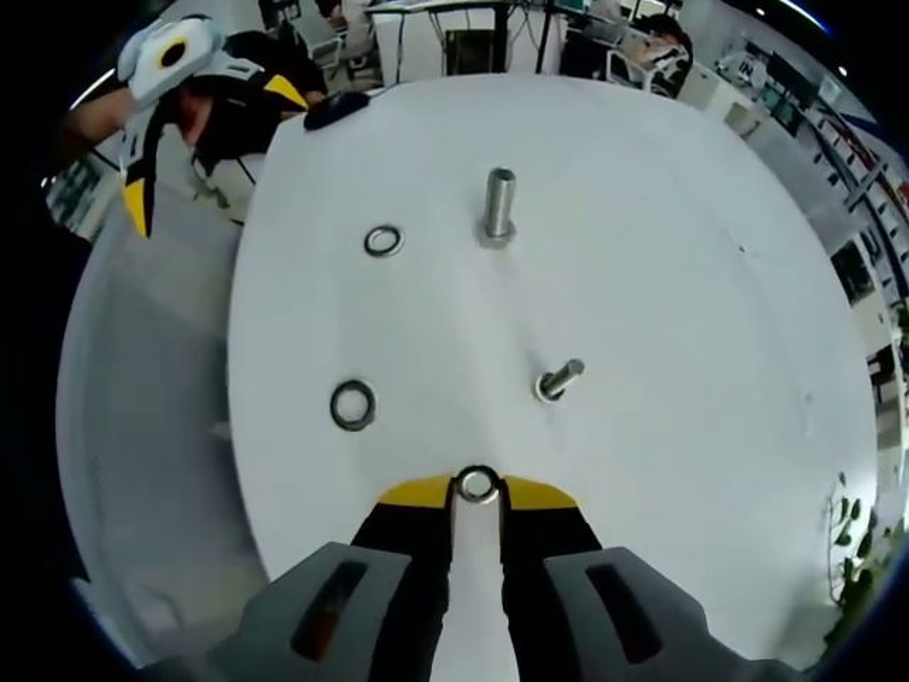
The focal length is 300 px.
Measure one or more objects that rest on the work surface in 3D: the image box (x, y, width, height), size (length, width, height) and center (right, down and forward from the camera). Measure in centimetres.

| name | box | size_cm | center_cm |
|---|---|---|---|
| silver metal bolt | [534, 358, 51, 44] | [1.8, 1.2, 5.7] | [5.9, 2.2, 16.6] |
| silver metal bolt | [483, 168, 33, 78] | [2.3, 2.1, 6.5] | [3.4, -9.6, 20.8] |

